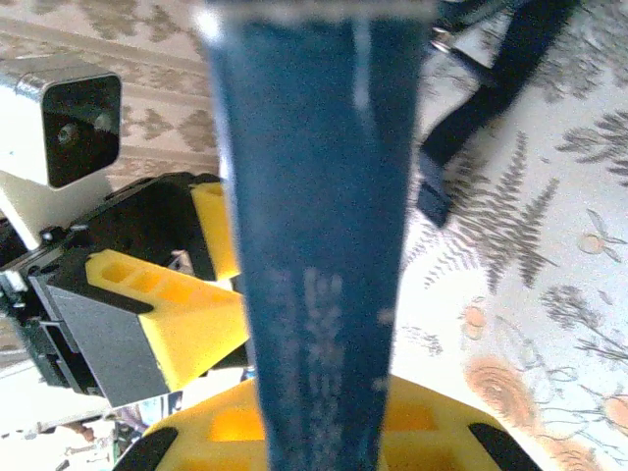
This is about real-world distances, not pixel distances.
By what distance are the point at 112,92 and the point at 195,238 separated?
0.09 m

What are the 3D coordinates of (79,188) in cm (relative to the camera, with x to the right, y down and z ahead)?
(-11.6, -2.3, 18.6)

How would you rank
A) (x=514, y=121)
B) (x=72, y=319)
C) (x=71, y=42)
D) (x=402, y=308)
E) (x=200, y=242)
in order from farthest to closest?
(x=71, y=42) > (x=402, y=308) > (x=200, y=242) > (x=514, y=121) > (x=72, y=319)

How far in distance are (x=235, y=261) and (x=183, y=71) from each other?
1.544 ft

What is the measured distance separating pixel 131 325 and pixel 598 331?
0.17m

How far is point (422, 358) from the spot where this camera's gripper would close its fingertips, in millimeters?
156

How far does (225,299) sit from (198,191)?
86mm

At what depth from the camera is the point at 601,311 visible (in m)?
0.15

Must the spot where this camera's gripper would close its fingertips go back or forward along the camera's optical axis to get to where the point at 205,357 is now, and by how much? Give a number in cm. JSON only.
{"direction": "forward", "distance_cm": 4.0}

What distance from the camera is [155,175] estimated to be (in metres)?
0.62

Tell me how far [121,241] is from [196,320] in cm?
7.9

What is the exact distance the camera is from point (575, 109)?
157 mm

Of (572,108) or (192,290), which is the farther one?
(572,108)

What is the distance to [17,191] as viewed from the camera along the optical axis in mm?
160

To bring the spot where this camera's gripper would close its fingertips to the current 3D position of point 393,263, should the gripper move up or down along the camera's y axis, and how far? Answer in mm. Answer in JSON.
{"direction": "up", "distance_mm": 32}

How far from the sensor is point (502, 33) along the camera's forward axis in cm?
18.1

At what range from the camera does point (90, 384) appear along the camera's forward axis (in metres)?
0.16

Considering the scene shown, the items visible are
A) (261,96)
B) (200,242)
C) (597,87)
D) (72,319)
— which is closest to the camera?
(261,96)

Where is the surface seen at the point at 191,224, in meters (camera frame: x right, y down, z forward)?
(-0.069, -0.006, 0.213)

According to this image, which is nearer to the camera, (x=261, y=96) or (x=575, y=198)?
(x=261, y=96)

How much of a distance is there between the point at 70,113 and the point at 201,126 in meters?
0.51

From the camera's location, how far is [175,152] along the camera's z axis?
0.62 metres

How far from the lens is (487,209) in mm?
193

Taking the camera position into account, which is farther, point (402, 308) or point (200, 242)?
point (402, 308)

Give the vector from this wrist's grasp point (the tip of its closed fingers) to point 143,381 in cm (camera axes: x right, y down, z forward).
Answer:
(-6.3, 1.6, 4.1)

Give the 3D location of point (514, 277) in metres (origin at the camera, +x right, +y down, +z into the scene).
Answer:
(0.094, 0.020, 0.181)

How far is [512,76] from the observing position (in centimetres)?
17.7
